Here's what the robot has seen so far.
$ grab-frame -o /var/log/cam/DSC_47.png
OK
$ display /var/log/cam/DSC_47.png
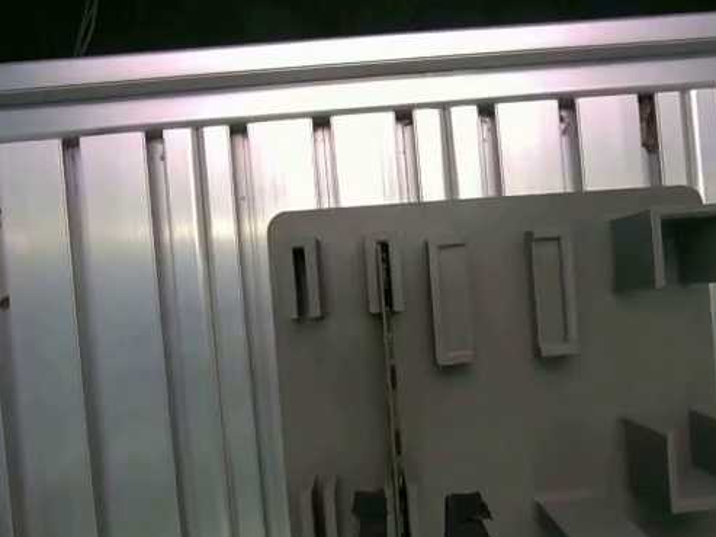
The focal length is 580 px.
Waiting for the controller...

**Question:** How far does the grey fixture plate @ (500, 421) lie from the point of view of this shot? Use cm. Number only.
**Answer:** 26.4

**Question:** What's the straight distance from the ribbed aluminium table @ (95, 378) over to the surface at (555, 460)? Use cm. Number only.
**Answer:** 22.3

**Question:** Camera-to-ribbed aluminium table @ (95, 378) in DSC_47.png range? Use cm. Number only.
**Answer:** 27.7

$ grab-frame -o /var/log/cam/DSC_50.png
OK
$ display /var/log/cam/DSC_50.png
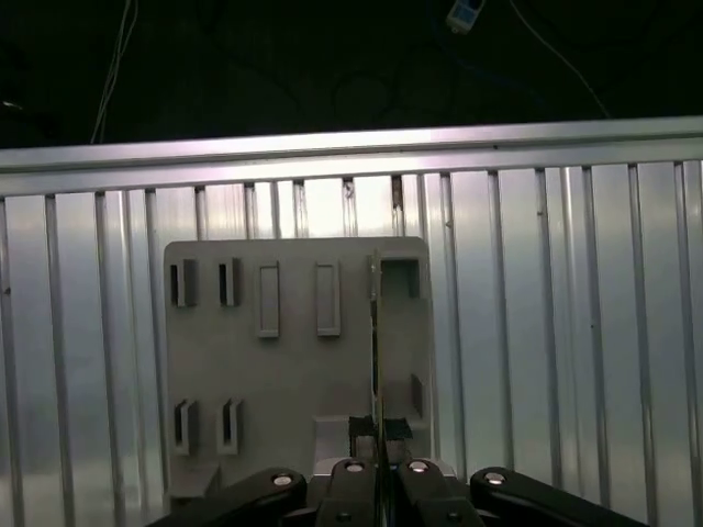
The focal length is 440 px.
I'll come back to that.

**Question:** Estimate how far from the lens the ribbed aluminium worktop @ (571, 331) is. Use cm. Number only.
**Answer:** 35.9

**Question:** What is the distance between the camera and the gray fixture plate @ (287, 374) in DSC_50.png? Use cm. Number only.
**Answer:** 34.3

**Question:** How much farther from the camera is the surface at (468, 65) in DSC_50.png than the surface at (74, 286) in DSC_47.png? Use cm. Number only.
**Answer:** 93.2

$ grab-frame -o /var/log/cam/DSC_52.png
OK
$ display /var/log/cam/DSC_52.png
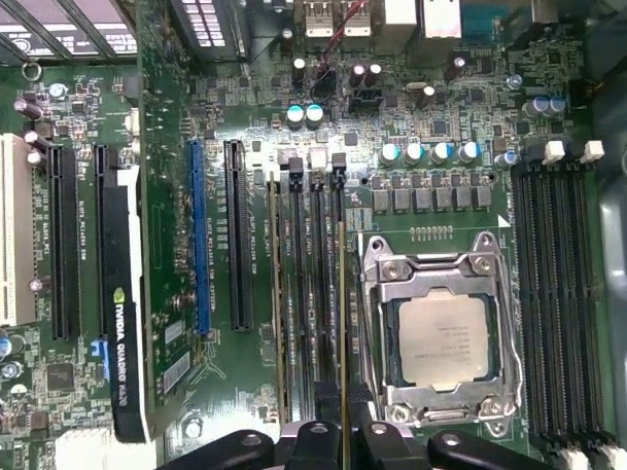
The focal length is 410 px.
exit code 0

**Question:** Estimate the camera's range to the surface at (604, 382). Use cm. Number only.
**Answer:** 20.3

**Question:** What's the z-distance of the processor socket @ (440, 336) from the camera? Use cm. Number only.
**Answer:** 19.4

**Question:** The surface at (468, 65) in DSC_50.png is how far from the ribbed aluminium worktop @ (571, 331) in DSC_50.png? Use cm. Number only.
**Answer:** 106.7

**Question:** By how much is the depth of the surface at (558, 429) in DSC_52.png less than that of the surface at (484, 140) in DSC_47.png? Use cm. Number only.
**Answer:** 8.3

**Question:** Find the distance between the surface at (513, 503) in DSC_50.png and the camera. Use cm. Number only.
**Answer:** 9.9

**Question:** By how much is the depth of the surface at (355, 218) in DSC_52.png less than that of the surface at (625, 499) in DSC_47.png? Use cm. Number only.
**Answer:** 5.8

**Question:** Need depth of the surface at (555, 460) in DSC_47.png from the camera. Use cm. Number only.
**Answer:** 26.3

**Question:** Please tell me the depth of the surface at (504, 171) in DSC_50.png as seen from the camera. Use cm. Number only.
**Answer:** 35.7

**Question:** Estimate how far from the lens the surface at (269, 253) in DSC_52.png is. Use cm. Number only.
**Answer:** 19.9

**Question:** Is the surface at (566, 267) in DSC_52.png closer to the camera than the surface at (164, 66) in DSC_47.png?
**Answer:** Yes.

